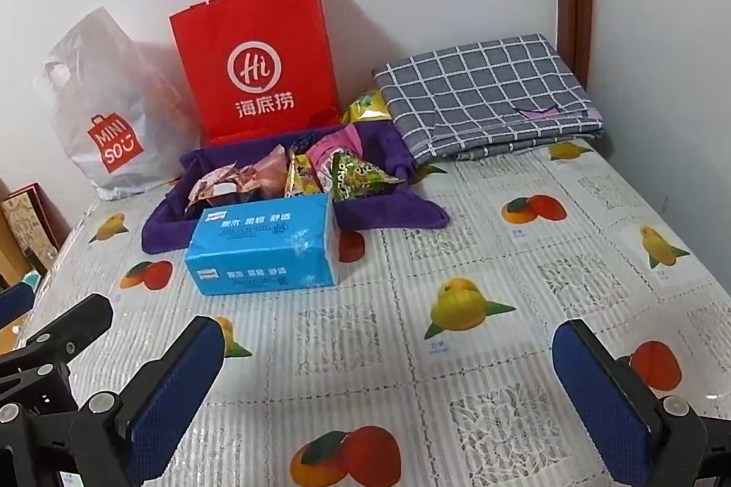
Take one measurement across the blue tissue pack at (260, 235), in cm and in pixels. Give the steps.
Actual size: about 9.8 cm
Edges: (258, 201), (265, 292)
Size in pixels = sqrt((265 - 258)^2 + (292 - 201)^2) = 91 px
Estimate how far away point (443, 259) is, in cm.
40.3
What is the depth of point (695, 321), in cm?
28.0
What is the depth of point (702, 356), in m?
0.25
